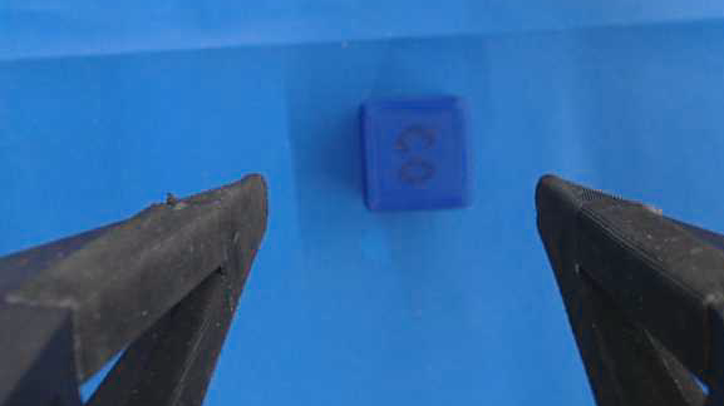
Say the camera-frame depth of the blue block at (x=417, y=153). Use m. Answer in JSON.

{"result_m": 0.285}

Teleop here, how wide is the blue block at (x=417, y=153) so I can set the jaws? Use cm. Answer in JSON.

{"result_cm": 3.8}

